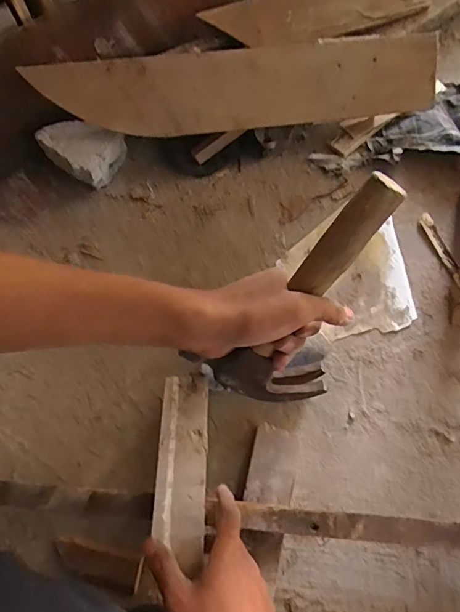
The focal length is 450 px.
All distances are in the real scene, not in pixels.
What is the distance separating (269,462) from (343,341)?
0.182 metres

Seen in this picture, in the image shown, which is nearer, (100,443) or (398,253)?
(100,443)

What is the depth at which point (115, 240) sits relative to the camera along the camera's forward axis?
652 mm

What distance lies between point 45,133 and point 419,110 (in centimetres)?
55.1

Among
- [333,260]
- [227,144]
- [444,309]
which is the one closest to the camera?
[333,260]

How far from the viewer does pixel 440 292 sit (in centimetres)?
60.6

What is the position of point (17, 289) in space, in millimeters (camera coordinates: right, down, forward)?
(-136, -11, 289)

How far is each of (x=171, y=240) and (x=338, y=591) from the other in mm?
484

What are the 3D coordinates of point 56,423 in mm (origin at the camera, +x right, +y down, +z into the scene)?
(-215, 147, 561)

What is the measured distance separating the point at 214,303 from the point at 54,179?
44.6 cm

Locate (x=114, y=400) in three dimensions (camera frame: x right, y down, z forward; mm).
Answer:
(-149, 122, 580)

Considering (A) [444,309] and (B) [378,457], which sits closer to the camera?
(B) [378,457]

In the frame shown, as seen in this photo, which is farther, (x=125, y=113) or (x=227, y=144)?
(x=227, y=144)

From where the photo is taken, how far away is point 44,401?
567 millimetres

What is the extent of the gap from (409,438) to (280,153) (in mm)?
439

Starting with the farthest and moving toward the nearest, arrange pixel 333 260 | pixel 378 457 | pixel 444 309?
pixel 444 309
pixel 378 457
pixel 333 260

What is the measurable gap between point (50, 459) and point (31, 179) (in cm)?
38.9

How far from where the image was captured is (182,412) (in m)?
0.507

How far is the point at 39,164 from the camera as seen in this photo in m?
0.649

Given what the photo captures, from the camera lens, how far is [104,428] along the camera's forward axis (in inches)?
21.81

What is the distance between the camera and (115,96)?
0.606 m

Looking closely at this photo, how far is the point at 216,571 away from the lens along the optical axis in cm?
37.6

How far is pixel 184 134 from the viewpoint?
638 mm
